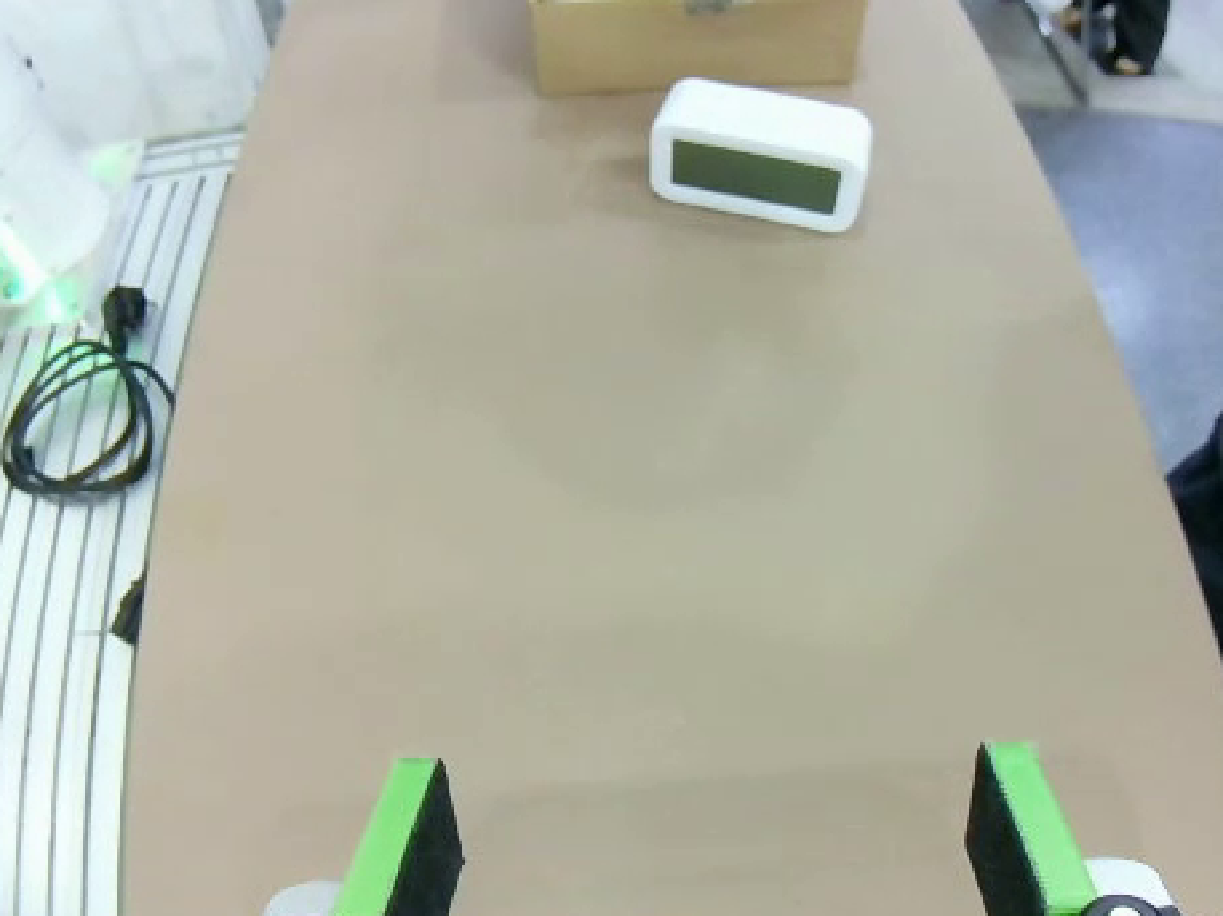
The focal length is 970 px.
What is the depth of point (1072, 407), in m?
0.563
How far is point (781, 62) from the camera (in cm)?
67.7
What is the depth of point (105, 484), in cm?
65.2
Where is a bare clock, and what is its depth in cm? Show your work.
Location: (759, 153)
Endpoints: (653, 132), (865, 175)
Apparent span = √((865 - 653)² + (175 - 132)²) = 216 px
Actual span ≈ 13.5 cm
Distance = focal length · actual span / apparent span = 970 · 13.5 / 216 = 60.6 cm
